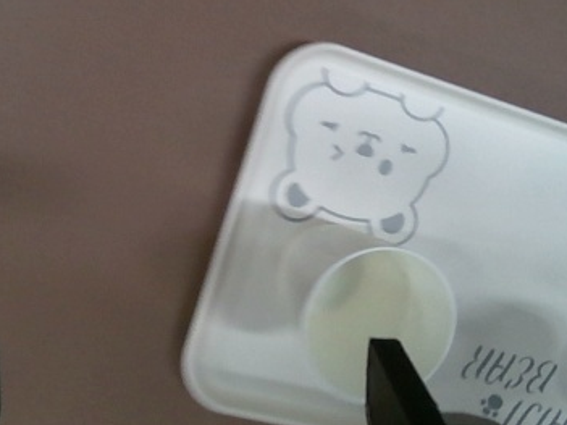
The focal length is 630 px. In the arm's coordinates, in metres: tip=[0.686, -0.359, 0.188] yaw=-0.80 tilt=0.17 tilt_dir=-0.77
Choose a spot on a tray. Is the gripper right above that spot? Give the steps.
Tray: pixel (566, 233)
Spot straight below the gripper: (147, 218)
Gap right in the image ≈ 0.262 m
Gap up in the image ≈ -0.024 m
Image right, in the arm's axes = (cos(yaw), sin(yaw)) = (cos(-0.80), sin(-0.80)) = (0.697, -0.717)
Image up, in the arm's axes = (-sin(yaw), cos(yaw)) = (0.717, 0.697)
Move = gap right * image right + gap up * image up = 0.262 * (0.697, -0.717) + (-0.024) * (0.717, 0.697) = (0.165, -0.205) m
New position = tip + move = (0.686, -0.359) + (0.165, -0.205) = (0.851, -0.564) m
Distance to move = sqrt(0.165^2 + (-0.205)^2) = 0.263 m
Lined up (within 0.02 m)? 0.263 >= 0.02, so no
